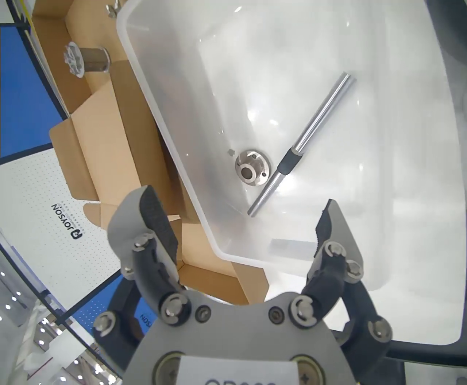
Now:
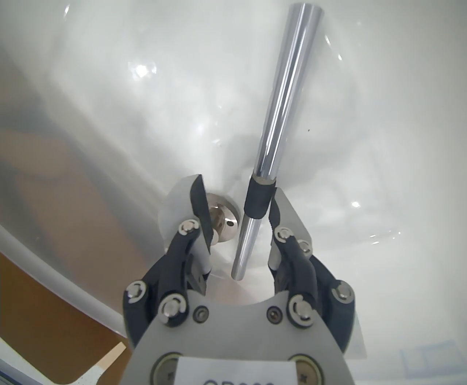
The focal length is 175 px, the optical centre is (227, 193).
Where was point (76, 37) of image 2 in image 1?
[219, 33]
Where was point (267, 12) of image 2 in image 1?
[330, 66]
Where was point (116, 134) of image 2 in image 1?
[213, 98]
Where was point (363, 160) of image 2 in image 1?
[353, 166]
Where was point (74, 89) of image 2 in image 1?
[202, 62]
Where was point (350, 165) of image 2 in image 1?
[344, 167]
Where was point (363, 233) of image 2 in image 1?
hidden
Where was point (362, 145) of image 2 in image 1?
[355, 157]
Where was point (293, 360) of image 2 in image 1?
on the gripper
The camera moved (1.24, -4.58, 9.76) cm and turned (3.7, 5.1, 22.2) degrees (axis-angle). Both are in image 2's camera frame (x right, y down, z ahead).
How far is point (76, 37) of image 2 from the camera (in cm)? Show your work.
Match in image 1: (219, 33)
Lens distortion: too large to triangulate
Estimated depth ≈ 11.7 cm
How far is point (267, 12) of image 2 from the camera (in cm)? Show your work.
Match in image 1: (330, 66)
Lens distortion: too large to triangulate
Estimated depth ≈ 9.4 cm
